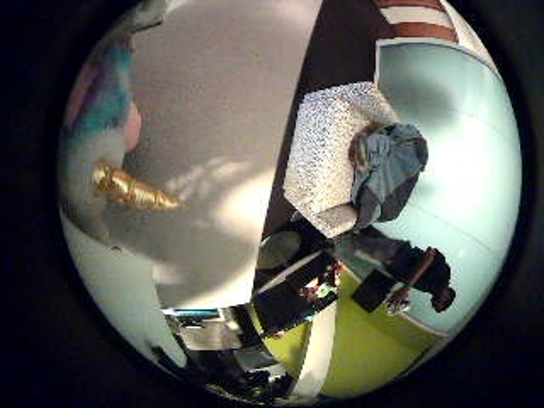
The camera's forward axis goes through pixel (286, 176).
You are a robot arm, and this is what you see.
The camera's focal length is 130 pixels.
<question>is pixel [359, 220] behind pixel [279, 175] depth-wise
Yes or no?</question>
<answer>no</answer>
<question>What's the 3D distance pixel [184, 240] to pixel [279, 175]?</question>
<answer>93.1 cm</answer>
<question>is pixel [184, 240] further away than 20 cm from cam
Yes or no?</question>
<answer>no</answer>
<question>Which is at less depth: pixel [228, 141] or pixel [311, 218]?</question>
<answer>pixel [228, 141]</answer>
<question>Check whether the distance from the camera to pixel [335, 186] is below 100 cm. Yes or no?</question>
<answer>yes</answer>
